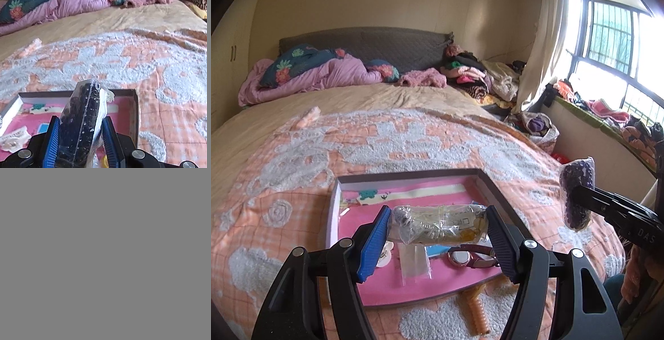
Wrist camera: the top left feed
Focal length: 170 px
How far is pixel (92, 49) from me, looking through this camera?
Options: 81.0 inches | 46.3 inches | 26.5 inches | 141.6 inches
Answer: 26.5 inches
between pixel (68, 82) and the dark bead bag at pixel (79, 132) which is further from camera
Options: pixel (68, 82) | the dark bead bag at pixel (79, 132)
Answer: pixel (68, 82)
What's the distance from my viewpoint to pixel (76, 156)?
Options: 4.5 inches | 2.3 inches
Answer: 4.5 inches
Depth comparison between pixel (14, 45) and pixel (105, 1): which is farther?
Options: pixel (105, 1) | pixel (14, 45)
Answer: pixel (105, 1)
